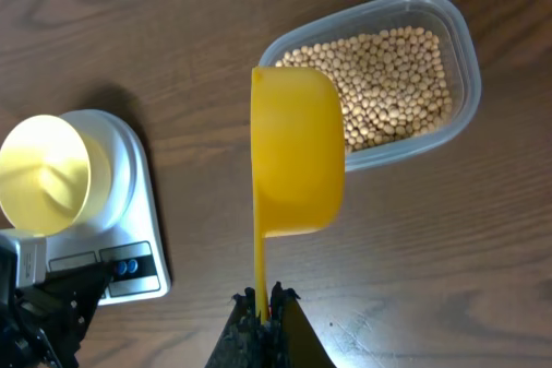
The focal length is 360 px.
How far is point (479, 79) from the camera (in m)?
0.242
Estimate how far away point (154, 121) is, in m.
0.401
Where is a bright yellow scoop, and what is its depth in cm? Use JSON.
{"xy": [297, 140], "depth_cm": 9.5}
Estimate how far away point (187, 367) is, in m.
0.382
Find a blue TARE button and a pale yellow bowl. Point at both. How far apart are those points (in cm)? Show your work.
Blue TARE button: pixel (132, 266), depth ≈ 38.4 cm
Pale yellow bowl: pixel (52, 167), depth ≈ 38.9 cm
Gap across the image ≈ 14.1 cm
Depth gap = 38.9 − 38.4 = 0.5 cm
Straight-line distance = √(gap across the image² + depth gap²) = √(14.1² + 0.5²) = 14.1 cm
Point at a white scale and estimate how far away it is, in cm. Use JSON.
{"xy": [118, 238], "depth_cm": 38.5}
